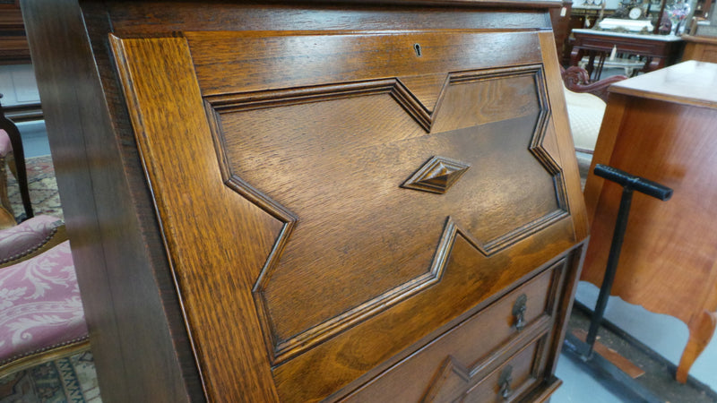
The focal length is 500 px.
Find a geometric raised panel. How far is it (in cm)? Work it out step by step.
Pixel: (427, 177)
Edge pixels: (255, 282), (548, 118)
Apparent span = √((548 - 255)² + (282 - 118)²) = 336 px
Actual span ≈ 56.0 cm
Distance = focal length · actual span / apparent span = 500 · 56.0 / 336 = 83.3 cm
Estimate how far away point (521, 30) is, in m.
0.972
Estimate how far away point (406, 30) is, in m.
0.836
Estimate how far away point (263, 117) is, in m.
0.733
